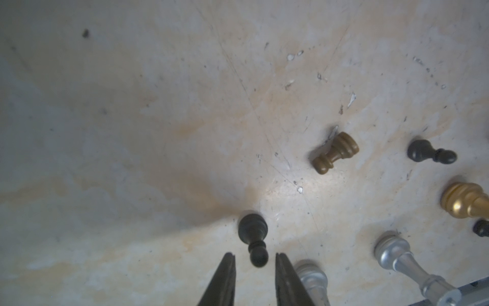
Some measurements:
**Question:** Which way would a fan aimed from the gold pawn at column 345, row 149 at the small black pawn at column 252, row 228 push the air, left or right as seen by the camera?
**Answer:** Left.

**Question:** Is the gripper's horizontal pixel coordinate larger or smaller than the gold pawn at column 345, row 149's, when x is measured from the left edge of the camera image?
**Answer:** Smaller.

**Question:** Reading the photo row by row from the top, which of the gold pawn at column 345, row 149 or the small black pawn at column 252, row 228 would you reach first?
**Answer:** The gold pawn.

